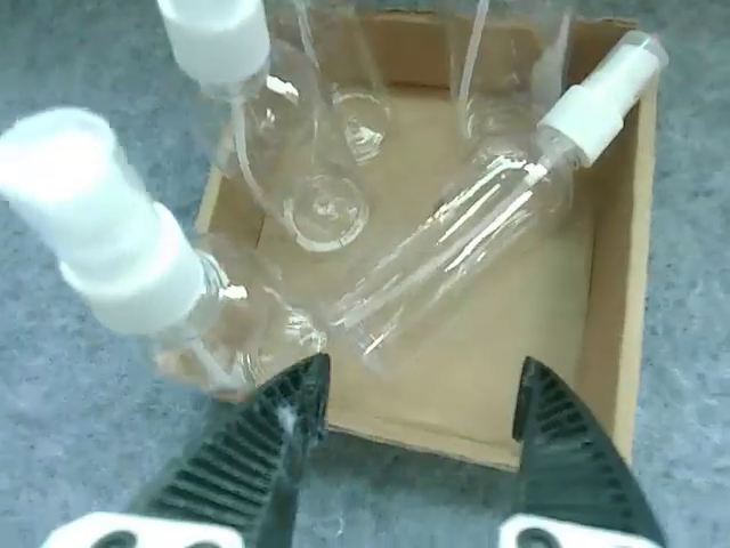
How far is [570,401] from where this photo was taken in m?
0.109

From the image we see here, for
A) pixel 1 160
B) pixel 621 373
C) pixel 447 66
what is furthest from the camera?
pixel 447 66

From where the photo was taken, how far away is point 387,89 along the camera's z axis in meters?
0.237

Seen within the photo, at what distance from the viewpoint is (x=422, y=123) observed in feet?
0.753

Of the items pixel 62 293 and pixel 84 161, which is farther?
pixel 62 293

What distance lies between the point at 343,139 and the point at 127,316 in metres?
0.153

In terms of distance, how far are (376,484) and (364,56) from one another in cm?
17.6

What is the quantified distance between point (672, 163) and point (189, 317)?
0.195 meters

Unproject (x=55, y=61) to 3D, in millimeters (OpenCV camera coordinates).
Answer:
(-174, -115, 277)

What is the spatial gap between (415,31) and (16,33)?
0.238 metres

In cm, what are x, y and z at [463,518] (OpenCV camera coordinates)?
(3.1, 8.8, 18.6)

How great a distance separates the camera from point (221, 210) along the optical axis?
0.196 m

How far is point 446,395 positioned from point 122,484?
0.447 ft

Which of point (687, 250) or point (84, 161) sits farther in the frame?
point (687, 250)

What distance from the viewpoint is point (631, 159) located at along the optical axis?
0.173 metres

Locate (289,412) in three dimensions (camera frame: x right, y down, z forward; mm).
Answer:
(-18, 29, 106)

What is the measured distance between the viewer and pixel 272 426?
10.3cm

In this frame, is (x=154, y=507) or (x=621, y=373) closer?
(x=154, y=507)

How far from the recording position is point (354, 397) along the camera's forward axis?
7.97 inches

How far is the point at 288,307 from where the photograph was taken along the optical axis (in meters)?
0.216

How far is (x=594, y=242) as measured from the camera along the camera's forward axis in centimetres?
20.2

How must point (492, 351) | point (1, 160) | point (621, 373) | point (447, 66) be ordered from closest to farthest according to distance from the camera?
point (1, 160)
point (621, 373)
point (492, 351)
point (447, 66)

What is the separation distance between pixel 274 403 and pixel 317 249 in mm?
119
